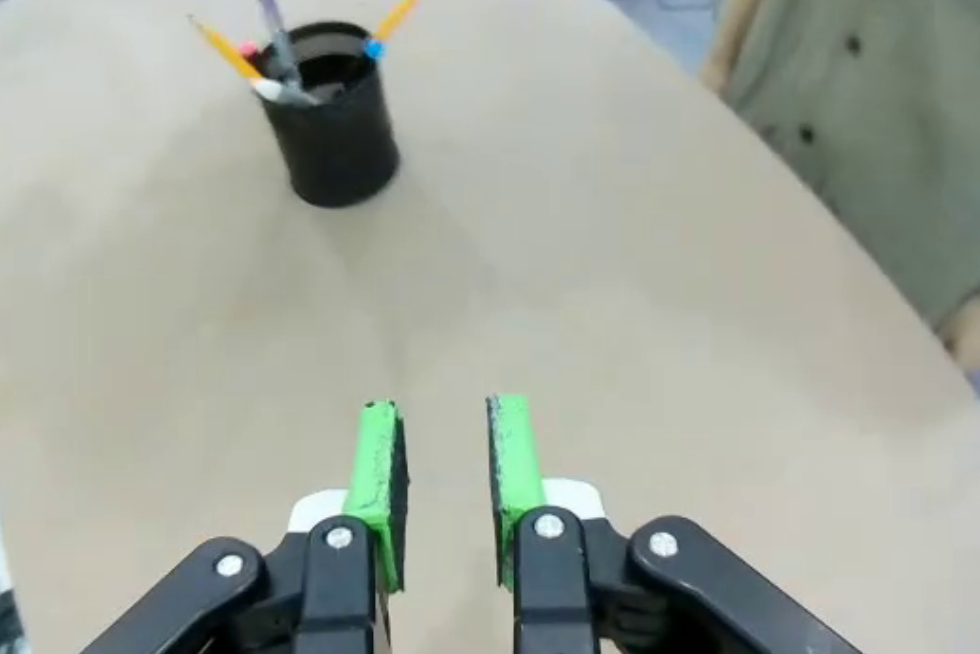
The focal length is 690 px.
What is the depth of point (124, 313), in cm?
43.5
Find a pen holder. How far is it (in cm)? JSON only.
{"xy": [338, 146], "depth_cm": 41.3}
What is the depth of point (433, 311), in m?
0.413
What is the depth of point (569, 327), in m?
0.400
